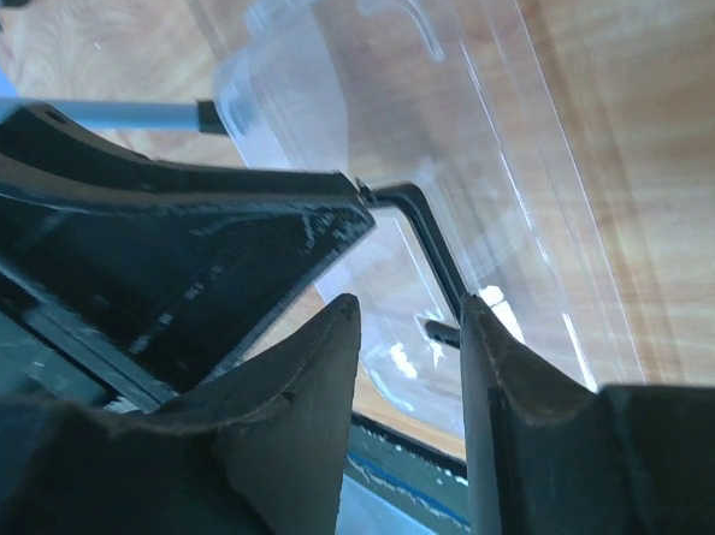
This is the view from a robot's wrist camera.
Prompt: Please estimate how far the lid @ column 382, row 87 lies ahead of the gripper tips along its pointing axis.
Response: Around 3.6 inches

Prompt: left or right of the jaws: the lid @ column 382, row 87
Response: Left

